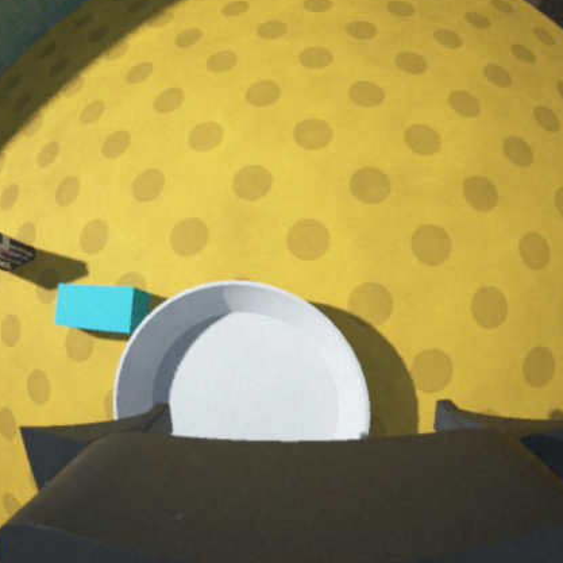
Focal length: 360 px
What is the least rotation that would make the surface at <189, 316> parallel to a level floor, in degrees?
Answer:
58
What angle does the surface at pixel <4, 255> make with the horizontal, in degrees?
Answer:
90
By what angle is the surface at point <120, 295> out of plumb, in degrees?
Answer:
90
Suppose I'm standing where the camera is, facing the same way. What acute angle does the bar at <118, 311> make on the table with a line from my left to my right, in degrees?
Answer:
2
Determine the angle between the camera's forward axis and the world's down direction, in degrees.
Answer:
13
